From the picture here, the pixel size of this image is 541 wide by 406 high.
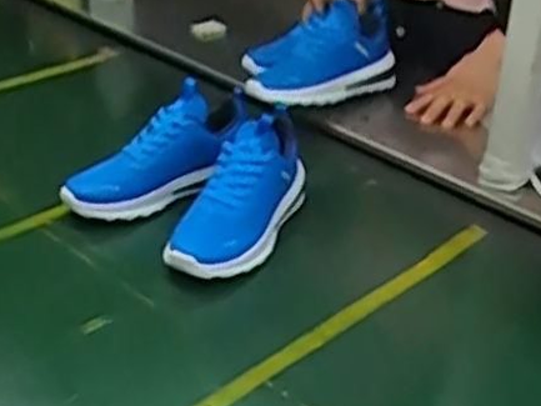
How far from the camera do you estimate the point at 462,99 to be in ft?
3.83

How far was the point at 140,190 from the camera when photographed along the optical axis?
968 mm

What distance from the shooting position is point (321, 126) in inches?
41.43

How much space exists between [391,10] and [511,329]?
470mm

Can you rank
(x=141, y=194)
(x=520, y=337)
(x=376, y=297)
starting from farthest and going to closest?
1. (x=520, y=337)
2. (x=141, y=194)
3. (x=376, y=297)

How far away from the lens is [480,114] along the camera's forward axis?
3.760 feet

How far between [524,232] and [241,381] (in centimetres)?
49.3

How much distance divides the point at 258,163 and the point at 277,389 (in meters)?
0.25

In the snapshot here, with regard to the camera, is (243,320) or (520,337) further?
(520,337)

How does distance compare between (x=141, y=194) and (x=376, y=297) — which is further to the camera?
(x=141, y=194)

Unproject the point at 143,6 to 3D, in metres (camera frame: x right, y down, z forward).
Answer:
(-0.232, -0.358, 1.626)

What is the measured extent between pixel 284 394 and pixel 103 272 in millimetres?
231

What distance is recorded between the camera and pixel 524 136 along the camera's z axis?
0.99 metres

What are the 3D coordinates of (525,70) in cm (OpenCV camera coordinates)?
(27.6, -14.4, 93.9)

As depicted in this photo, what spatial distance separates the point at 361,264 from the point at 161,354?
0.972 feet

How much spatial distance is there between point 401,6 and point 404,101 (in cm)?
14.1

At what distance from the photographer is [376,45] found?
1.20 meters

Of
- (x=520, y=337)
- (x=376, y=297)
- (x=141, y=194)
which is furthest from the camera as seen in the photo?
(x=520, y=337)

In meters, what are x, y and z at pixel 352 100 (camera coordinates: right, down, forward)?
(0.109, -0.135, 1.158)

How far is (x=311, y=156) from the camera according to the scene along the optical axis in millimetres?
1041

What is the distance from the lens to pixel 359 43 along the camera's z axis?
1196 mm

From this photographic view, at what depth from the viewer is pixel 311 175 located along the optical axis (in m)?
1.03

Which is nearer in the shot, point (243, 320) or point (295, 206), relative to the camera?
point (243, 320)
